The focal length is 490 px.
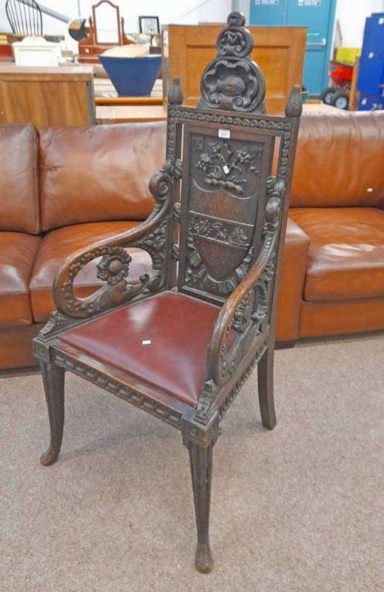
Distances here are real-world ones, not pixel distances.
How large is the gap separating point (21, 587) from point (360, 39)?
837cm

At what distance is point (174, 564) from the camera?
128 cm

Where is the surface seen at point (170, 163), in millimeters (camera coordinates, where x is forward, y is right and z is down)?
(1493, -65, -401)

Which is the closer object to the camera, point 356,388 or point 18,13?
point 356,388

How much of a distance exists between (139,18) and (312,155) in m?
5.70

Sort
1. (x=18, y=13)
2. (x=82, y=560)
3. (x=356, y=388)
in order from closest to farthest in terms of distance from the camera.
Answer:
(x=82, y=560) < (x=356, y=388) < (x=18, y=13)

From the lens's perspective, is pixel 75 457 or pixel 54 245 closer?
pixel 75 457

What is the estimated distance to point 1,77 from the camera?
95.3 inches

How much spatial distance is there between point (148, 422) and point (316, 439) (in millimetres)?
591

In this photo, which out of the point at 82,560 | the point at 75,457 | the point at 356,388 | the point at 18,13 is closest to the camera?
the point at 82,560

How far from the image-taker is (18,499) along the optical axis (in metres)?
1.46

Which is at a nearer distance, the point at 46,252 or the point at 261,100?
the point at 261,100

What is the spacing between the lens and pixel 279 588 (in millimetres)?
1227

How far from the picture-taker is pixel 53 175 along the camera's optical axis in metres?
2.21

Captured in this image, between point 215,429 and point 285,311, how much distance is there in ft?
3.23

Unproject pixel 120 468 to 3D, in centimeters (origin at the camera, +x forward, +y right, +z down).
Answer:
(158, -23, 55)

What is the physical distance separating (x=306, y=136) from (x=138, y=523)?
186 cm

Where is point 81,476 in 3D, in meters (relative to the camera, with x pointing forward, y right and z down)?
(1.55, -0.35, 0.57)

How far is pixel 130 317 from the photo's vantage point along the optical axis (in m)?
1.45

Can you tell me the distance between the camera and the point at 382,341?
2.25 meters

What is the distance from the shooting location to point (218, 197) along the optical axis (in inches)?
56.7

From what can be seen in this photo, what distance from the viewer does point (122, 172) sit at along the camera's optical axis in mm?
2211

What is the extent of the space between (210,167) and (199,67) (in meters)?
1.67
